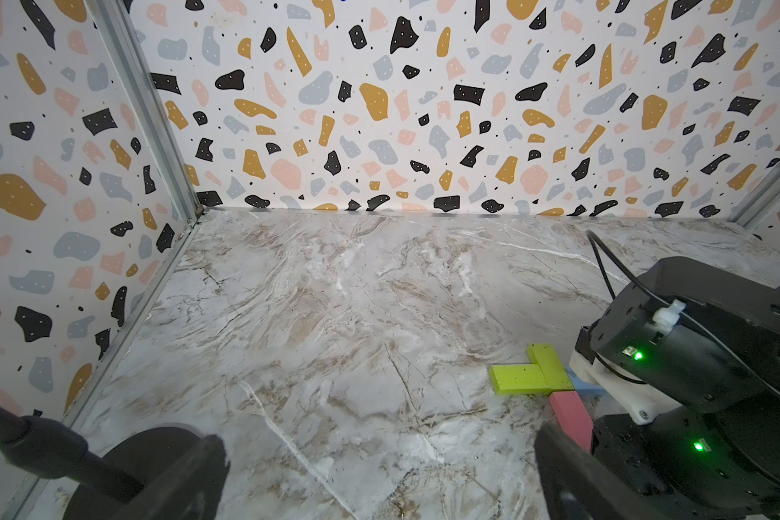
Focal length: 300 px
To line up with the lime green brick at x=542, y=354, the gripper must shift right.
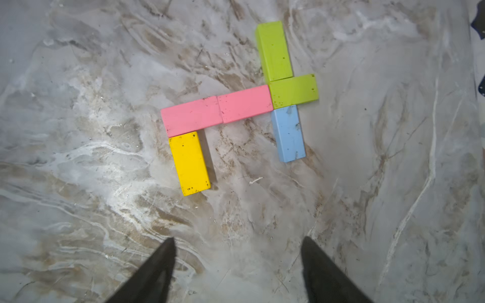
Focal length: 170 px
To line up with the green brick at x=270, y=34, the gripper must shift right.
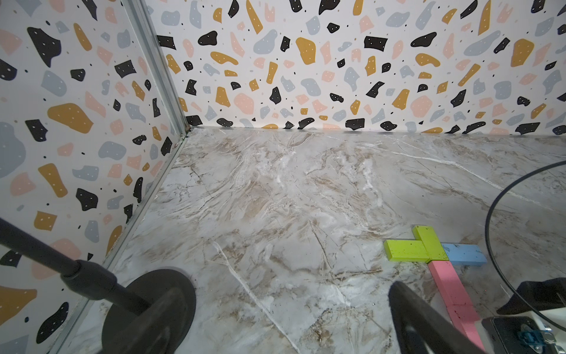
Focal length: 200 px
To line up with the blue block, the gripper must shift right.
